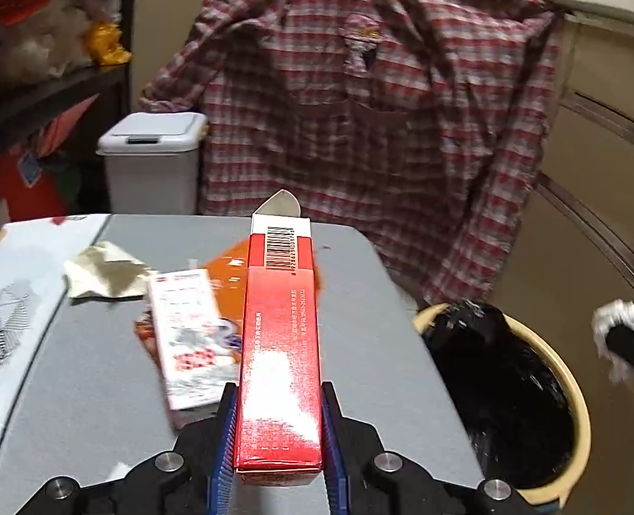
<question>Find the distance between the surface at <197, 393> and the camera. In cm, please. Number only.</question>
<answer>21.0</answer>
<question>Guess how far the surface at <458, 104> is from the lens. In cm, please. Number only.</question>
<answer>60.3</answer>
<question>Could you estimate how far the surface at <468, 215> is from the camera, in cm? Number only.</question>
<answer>72.9</answer>
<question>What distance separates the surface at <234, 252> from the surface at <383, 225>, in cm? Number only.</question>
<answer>64.3</answer>
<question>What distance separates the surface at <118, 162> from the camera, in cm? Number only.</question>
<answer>60.6</answer>
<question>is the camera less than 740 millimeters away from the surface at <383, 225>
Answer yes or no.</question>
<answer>No.</answer>
